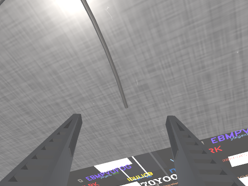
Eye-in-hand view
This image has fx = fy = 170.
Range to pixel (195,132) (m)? 0.249 metres.
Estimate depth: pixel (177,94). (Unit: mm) 213 millimetres.
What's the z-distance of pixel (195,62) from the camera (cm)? 18.8 centimetres.
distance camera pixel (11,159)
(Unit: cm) 30.1 centimetres.
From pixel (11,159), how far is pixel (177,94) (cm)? 30.4 centimetres.
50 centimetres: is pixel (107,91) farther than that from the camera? No.
